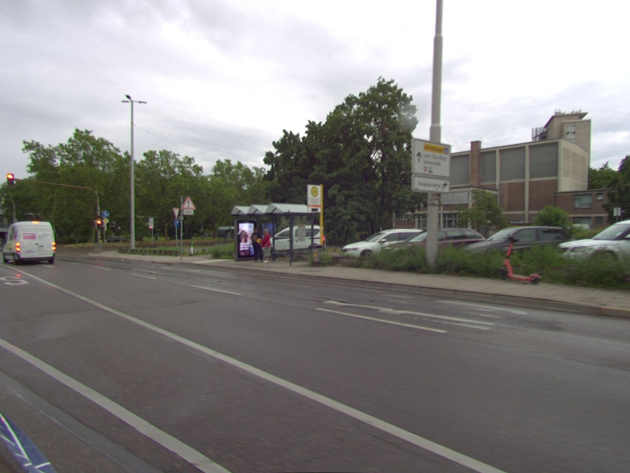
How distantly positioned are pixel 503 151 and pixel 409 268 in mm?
65685

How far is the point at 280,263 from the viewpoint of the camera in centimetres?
1966

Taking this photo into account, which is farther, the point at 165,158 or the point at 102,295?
the point at 165,158

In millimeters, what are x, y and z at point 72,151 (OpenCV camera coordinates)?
(-33085, -11300, 54188)

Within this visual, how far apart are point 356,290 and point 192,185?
5850 centimetres

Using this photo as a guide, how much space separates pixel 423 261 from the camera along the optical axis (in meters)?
13.2

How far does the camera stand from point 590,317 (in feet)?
24.1

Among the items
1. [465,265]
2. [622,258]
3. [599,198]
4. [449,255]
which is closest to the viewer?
[622,258]

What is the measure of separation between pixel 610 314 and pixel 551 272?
3.39 meters

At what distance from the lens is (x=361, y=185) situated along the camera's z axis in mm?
43582

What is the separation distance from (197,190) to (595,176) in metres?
75.5

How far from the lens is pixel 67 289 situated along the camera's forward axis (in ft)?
41.7

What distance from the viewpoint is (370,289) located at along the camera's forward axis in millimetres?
11360

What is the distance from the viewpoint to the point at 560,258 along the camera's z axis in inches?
422

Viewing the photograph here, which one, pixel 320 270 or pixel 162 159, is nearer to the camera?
pixel 320 270

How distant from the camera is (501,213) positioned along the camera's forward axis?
37568 millimetres

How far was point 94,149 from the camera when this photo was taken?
53.0m

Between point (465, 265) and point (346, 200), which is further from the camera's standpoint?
point (346, 200)

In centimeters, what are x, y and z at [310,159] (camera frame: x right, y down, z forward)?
(-54, -983, 5138)

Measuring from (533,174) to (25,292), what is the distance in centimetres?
7219

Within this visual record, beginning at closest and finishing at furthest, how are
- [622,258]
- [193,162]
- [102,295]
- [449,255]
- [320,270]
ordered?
[622,258], [102,295], [449,255], [320,270], [193,162]

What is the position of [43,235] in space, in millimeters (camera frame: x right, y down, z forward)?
(-16772, -89, 24653)

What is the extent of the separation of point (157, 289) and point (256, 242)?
7273 mm
